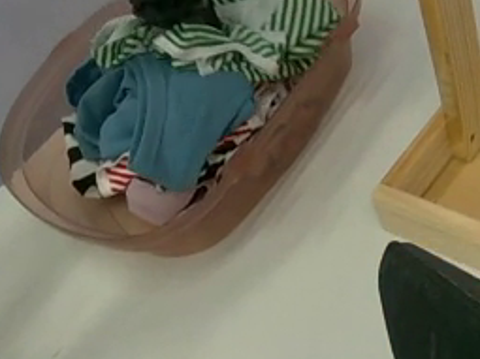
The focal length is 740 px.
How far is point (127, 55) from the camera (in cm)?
77.3
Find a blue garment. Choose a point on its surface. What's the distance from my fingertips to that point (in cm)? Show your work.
Where the fingertips would meet: pixel (170, 254), depth: about 14.9 cm
Blue garment: pixel (153, 111), depth: about 72.6 cm
Forward = object depth - fingertip depth = 72.6 - 14.9 = 57.7 cm
Right of the fingertips: about -2.3 cm
Down from the fingertips: about -6.5 cm
Distance = sqrt(forward^2 + right^2 + down^2) = sqrt(57.7^2 + (-2.3)^2 + (-6.5)^2) = 58.1 cm
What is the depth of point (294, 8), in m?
0.768
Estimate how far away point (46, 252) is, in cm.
84.6
